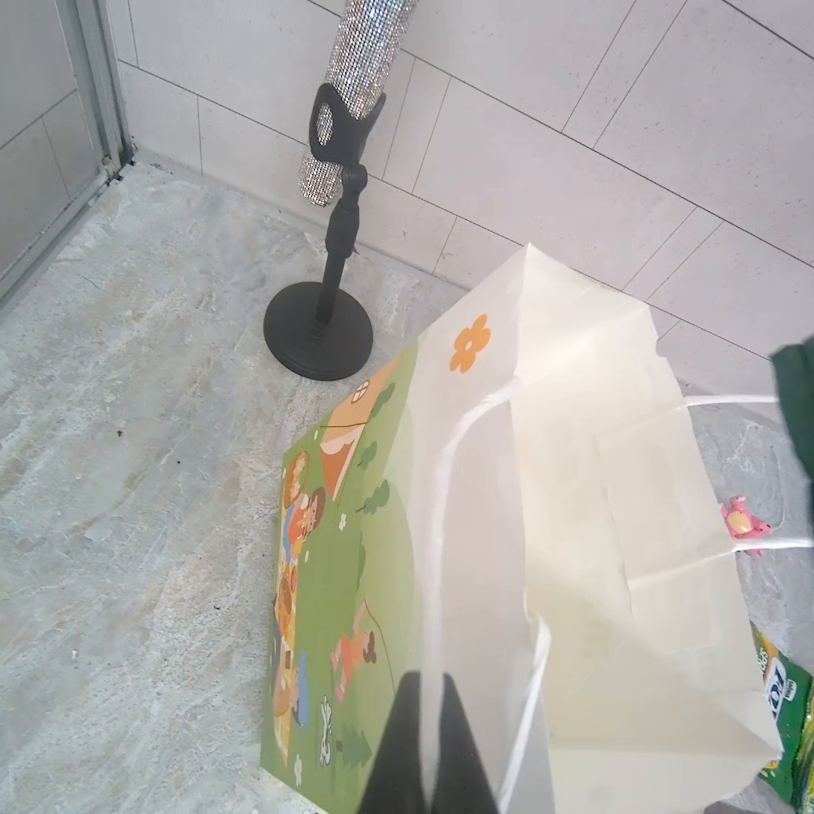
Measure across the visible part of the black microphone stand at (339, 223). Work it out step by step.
Physical size ≈ 21.5 cm
Edges: (309, 378), (360, 119)
Size in pixels = √((360 − 309)² + (378 − 119)²) = 264 px
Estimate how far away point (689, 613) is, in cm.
21.9
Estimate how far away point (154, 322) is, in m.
0.425
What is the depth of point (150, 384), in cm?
39.7
